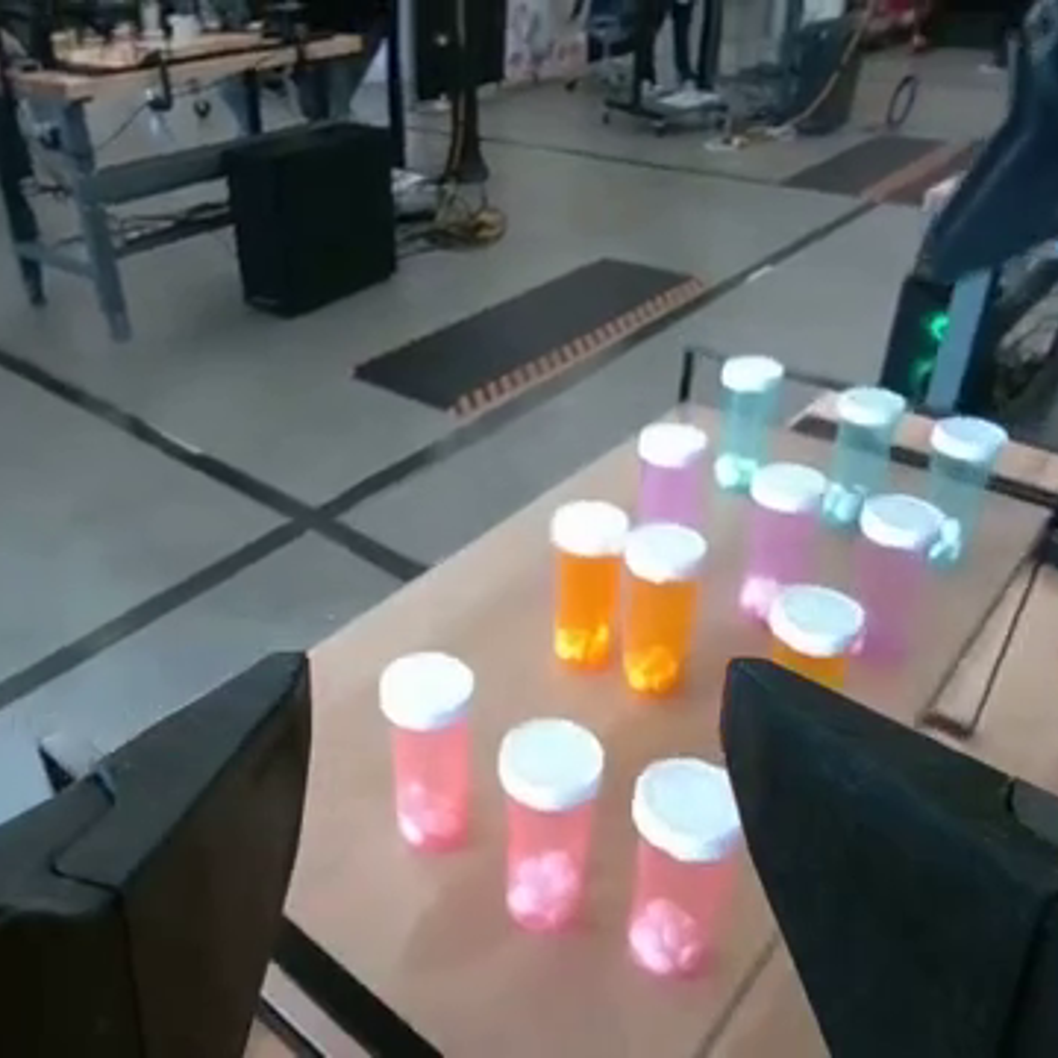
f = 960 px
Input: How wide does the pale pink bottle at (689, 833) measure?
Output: 2.4 cm
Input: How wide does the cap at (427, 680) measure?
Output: 2.5 cm
